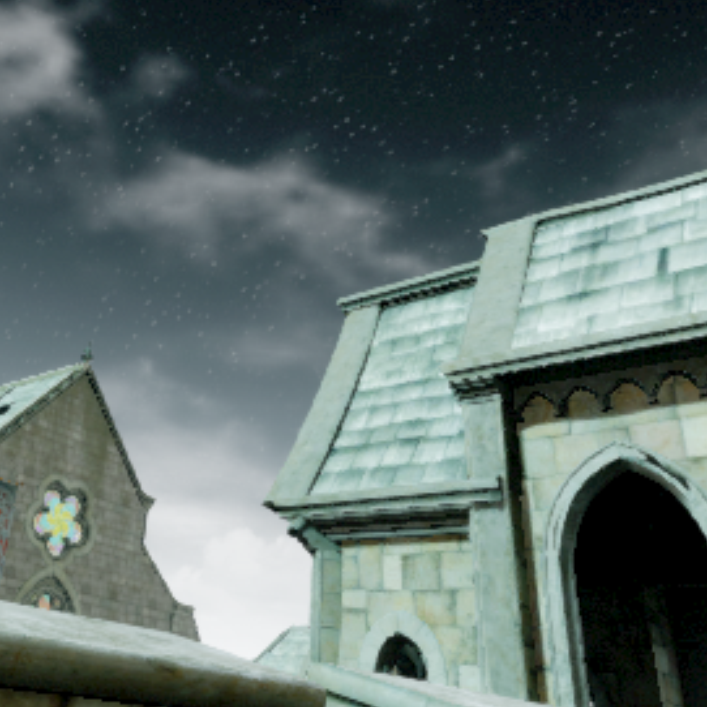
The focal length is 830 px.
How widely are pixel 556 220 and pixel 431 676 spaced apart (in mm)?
6849

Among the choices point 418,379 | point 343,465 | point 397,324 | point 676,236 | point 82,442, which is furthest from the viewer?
point 82,442

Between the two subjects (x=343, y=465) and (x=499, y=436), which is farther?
(x=343, y=465)

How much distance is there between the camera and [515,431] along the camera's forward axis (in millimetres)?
12197

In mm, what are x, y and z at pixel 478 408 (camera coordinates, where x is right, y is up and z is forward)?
(1572, -664, 12129)

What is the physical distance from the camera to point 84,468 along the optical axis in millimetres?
43046

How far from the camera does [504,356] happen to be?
1174 cm

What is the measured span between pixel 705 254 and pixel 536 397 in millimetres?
2757

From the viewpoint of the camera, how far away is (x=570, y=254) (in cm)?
1291

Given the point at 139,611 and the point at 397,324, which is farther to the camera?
the point at 139,611

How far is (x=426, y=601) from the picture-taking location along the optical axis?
39.6 ft

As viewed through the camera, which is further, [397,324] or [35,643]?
[397,324]

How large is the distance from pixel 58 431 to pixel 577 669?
35.7m

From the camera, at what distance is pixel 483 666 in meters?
11.0

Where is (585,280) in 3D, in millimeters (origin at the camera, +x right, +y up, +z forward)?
(3035, 1083, 12246)

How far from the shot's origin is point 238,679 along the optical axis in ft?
6.97

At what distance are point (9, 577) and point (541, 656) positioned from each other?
109 feet

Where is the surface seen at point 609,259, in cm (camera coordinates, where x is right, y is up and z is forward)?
(337, 138, 1235)

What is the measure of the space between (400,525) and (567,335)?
3.46 meters

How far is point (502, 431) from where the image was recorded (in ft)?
38.8

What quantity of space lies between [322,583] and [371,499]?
1.52 m

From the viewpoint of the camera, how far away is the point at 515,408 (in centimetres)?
1225

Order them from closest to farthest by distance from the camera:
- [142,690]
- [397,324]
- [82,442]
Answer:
[142,690] < [397,324] < [82,442]
